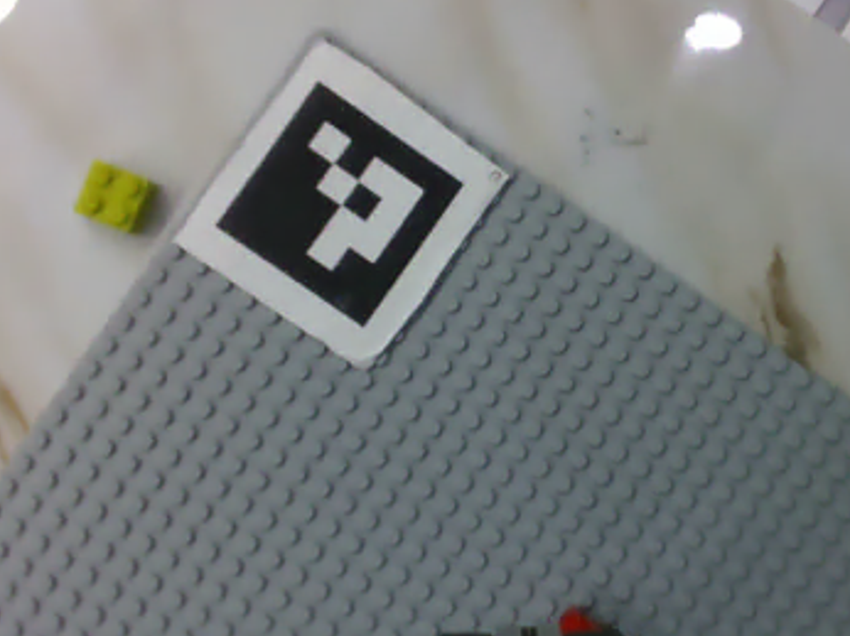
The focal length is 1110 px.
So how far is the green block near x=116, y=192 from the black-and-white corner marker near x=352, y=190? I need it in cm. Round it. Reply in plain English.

The estimated distance from the black-and-white corner marker near x=352, y=190 to the green block near x=116, y=192 is 6 centimetres.

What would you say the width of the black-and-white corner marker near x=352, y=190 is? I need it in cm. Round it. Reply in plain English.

The width of the black-and-white corner marker near x=352, y=190 is 7 centimetres.

